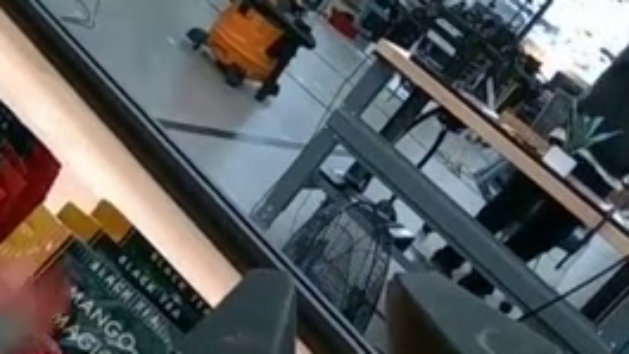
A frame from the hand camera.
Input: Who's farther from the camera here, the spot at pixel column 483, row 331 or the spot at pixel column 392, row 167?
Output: spot at pixel column 392, row 167
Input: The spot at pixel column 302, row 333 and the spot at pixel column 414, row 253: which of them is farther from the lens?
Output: spot at pixel column 414, row 253
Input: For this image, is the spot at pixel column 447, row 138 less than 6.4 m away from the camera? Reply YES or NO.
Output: YES
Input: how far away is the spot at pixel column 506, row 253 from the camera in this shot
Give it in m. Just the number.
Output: 2.56
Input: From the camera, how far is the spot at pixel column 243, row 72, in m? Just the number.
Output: 4.12
